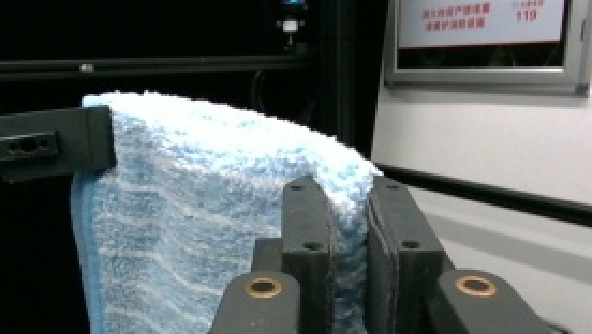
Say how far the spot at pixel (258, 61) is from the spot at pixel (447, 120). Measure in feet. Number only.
2.0

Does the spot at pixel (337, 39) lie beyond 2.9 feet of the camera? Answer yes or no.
Yes

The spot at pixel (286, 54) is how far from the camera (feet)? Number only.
4.5

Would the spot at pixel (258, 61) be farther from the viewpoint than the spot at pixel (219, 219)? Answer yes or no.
Yes

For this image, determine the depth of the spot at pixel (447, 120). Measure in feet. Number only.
4.7

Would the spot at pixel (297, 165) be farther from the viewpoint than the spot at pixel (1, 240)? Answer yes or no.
No

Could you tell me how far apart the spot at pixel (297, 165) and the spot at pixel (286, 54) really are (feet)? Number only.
4.3

